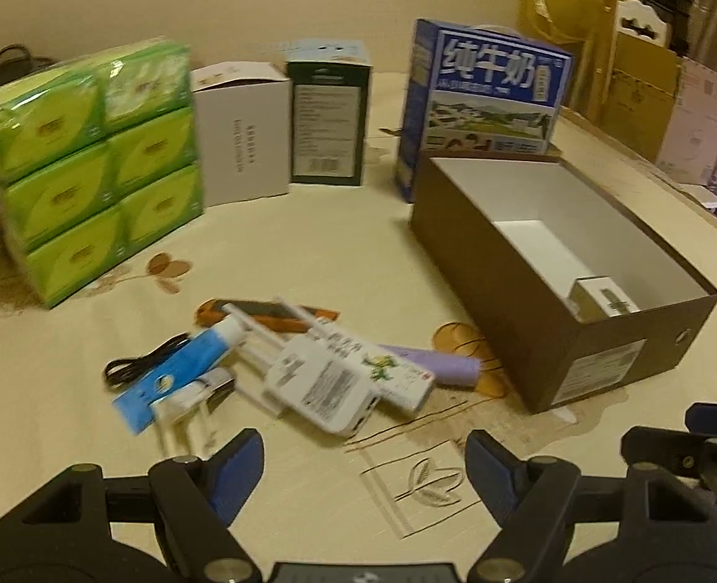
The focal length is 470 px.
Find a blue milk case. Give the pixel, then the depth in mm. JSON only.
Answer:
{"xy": [484, 98], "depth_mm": 615}

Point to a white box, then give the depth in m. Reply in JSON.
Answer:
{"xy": [244, 132], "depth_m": 0.610}

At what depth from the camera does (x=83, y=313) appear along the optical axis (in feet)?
1.519

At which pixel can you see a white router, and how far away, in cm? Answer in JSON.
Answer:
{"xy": [319, 387], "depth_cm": 36.9}

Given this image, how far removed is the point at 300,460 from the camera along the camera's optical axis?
1.165 feet

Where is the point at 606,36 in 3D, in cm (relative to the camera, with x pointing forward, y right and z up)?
(114.3, 76.6, 81.5)

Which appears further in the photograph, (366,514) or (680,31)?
(680,31)

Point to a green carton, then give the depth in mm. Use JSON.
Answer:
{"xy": [328, 117], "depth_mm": 665}

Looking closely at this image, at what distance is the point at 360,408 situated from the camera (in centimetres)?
36.1

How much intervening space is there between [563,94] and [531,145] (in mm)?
99

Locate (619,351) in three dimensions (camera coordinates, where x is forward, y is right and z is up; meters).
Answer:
(0.383, 0.244, -0.052)

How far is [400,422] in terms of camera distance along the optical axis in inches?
15.52

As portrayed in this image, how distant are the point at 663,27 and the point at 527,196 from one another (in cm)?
123.2

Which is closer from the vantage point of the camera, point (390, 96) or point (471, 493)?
point (471, 493)

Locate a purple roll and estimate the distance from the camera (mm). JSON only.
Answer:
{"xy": [443, 366], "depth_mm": 423}

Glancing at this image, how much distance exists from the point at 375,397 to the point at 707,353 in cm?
47.9

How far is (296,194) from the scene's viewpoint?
701mm

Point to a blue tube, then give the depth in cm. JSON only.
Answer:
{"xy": [179, 375], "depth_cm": 38.9}

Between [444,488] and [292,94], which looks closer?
[444,488]

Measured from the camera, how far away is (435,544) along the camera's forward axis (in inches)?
12.01

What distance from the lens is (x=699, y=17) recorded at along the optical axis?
1.334m

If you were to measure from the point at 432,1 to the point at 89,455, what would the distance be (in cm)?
147.7

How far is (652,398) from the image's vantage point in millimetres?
433
